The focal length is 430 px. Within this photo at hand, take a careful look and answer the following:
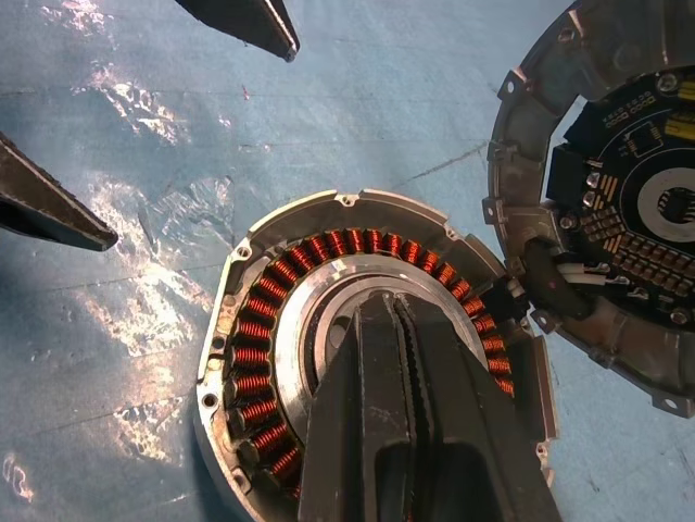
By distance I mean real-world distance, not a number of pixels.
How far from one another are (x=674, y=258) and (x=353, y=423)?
0.079m

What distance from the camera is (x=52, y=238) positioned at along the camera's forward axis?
8.9 cm

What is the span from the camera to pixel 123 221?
13.0 centimetres

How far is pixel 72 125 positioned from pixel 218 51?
0.222ft

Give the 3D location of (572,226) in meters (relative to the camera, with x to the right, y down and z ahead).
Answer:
(0.058, -0.009, 0.109)

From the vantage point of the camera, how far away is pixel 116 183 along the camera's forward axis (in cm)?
13.4

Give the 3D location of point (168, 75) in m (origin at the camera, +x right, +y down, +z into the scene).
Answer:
(-0.066, -0.071, 0.161)

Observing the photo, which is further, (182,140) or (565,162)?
(182,140)

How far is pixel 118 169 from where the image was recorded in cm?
13.7

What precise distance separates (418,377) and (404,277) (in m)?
0.055

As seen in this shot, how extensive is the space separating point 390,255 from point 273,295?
3.7cm

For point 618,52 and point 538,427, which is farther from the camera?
point 538,427

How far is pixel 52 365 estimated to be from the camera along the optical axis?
106 millimetres

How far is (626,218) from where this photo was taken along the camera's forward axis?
9.8cm

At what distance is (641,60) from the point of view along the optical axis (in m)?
0.082

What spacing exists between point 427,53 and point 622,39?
0.536 ft

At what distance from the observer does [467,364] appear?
72 mm

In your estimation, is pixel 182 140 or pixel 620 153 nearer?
pixel 620 153

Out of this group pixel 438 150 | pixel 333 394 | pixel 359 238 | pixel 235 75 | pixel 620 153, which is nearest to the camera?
pixel 333 394

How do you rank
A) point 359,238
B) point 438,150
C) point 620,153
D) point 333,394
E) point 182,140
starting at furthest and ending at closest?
point 438,150
point 182,140
point 359,238
point 620,153
point 333,394

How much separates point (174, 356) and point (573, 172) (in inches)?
4.48

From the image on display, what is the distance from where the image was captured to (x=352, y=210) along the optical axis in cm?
12.2

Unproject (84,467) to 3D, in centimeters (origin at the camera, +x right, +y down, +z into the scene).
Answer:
(-6.1, 4.8, 10.0)
